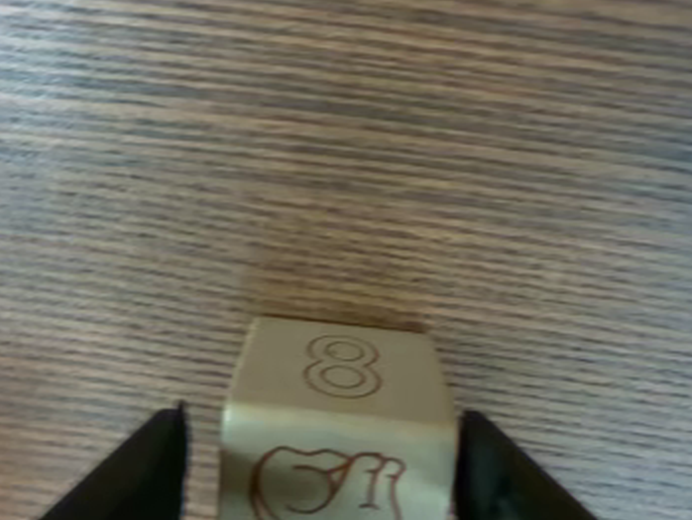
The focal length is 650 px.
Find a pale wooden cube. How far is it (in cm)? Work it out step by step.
Pixel: (338, 423)
Endpoints: (222, 439), (454, 450)
Apparent size = sqrt((454 - 222)^2 + (450 - 439)^2) = 232 px
Actual size: about 2.9 cm
Distance from the camera = focal length * actual size / apparent size = 650 * 2.9 / 232 = 8.1 cm
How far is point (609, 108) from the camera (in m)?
0.099
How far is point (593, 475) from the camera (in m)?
0.115
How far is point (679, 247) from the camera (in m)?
0.104
